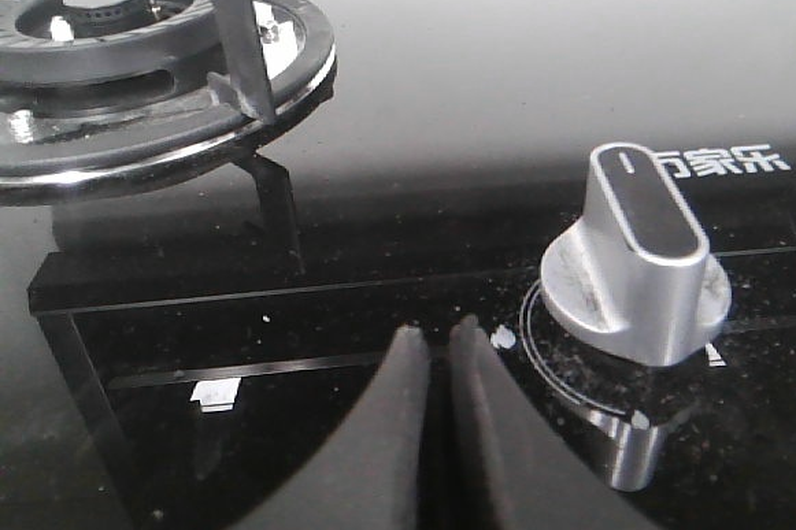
Operator: Measure the width of the silver knob from the image.
1: 0.7 inches 2: 1.6 inches 3: 0.3 inches
Robot: 2
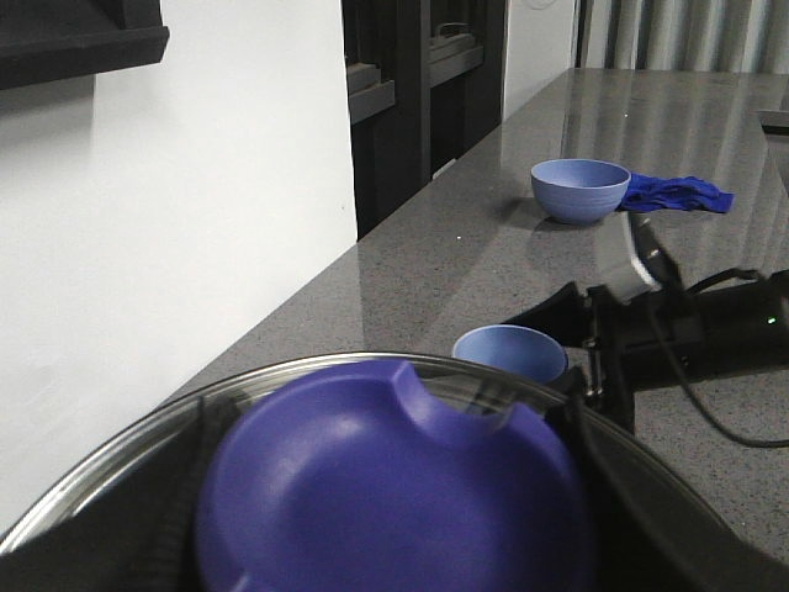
Operator: Measure the width of the blue bowl @ (x=580, y=190) from the image.
1: 5.0 inches 2: 9.7 inches
Robot: 1
